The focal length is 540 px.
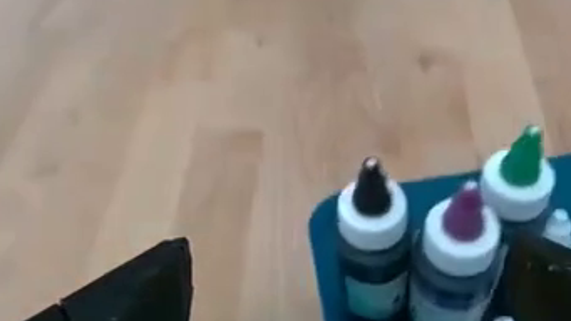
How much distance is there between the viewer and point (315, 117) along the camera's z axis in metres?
0.379

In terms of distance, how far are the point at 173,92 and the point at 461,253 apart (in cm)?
27.8

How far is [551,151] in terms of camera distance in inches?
13.14

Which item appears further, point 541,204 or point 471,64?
point 471,64

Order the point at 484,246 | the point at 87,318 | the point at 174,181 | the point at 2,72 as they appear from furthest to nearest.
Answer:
1. the point at 2,72
2. the point at 174,181
3. the point at 484,246
4. the point at 87,318

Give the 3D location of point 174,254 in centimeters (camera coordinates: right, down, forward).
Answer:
(-1.9, 1.6, 9.5)

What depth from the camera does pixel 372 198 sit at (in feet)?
0.682

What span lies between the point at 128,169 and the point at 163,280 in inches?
11.78

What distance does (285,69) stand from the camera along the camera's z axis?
416mm

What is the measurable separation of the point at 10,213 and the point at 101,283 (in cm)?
32.1

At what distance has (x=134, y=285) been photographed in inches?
3.23

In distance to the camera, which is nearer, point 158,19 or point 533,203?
point 533,203

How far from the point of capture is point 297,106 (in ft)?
1.277

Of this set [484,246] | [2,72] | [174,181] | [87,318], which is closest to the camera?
[87,318]

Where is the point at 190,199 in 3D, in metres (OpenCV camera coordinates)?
(-0.061, 0.025, 0.349)

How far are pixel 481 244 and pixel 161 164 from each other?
9.23 inches

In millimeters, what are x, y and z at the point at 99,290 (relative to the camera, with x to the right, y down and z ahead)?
(-27, 19, 81)

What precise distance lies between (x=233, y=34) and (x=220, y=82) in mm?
58

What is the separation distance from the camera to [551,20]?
1.343 ft

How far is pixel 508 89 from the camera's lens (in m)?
0.371

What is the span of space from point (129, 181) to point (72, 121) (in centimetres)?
8.6

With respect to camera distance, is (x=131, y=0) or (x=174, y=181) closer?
(x=174, y=181)

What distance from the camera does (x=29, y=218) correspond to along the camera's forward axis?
0.358 metres
